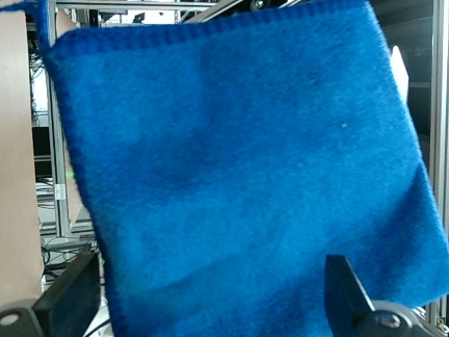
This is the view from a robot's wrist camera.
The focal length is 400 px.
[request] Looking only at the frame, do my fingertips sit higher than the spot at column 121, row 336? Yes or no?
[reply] yes
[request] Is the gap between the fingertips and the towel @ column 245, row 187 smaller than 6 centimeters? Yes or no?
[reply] yes
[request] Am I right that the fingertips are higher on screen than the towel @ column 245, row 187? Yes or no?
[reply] no
